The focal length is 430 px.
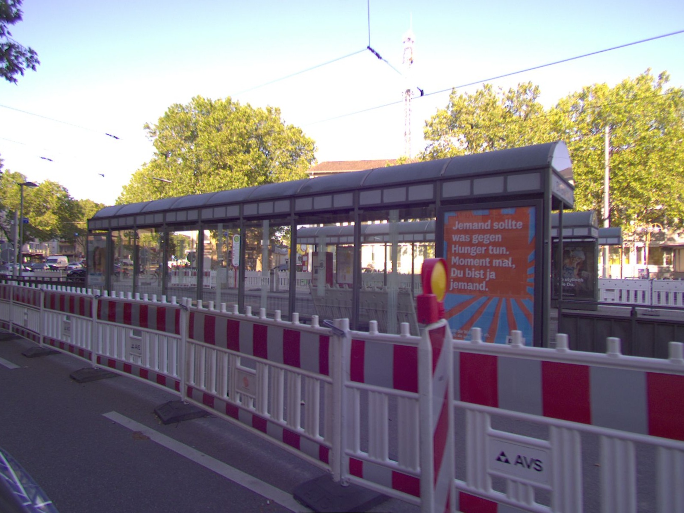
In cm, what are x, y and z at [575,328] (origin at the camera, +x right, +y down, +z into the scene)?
(262, 78, 475)

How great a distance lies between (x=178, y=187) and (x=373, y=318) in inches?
1749

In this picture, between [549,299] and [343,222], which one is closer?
[549,299]

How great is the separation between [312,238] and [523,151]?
1369cm

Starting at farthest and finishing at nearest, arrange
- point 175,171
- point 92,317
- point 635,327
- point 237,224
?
point 175,171 > point 635,327 > point 237,224 > point 92,317

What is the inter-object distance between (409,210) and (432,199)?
6.51 feet

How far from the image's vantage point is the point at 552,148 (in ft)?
16.8

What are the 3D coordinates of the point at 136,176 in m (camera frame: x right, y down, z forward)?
(-36.08, -13.58, 75.11)

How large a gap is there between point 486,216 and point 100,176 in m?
20.2

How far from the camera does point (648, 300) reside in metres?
12.9

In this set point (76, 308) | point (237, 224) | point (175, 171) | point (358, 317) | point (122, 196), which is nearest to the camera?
point (76, 308)

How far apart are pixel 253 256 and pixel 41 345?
6284cm

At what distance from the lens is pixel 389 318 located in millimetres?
6713

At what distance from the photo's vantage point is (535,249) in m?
4.97

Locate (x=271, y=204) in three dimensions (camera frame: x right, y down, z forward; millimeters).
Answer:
(-1268, -912, 7733)

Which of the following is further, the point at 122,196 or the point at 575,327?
the point at 122,196

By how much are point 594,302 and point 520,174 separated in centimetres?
163

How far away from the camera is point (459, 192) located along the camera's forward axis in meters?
5.55

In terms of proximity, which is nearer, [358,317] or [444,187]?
[444,187]

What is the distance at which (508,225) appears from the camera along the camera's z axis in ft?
16.9

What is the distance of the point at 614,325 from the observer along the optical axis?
4489 millimetres

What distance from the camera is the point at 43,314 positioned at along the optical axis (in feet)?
22.7

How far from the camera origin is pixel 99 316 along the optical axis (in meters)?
5.41
